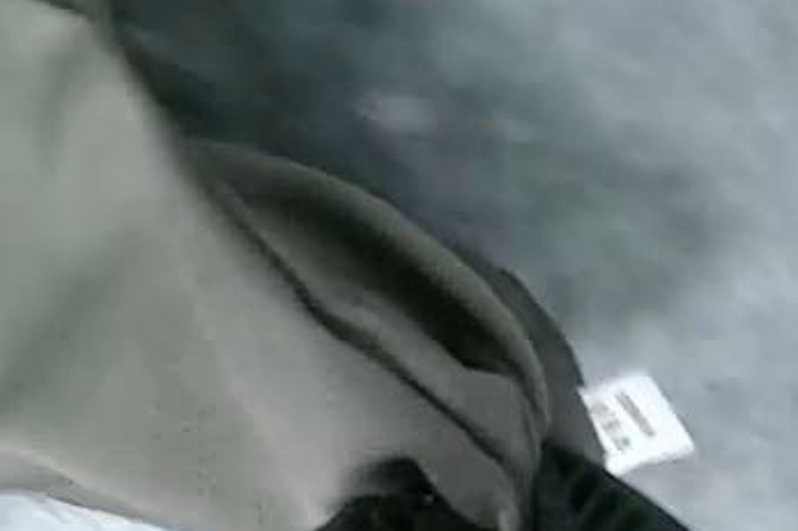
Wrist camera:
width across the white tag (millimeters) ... 15
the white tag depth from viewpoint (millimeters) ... 198
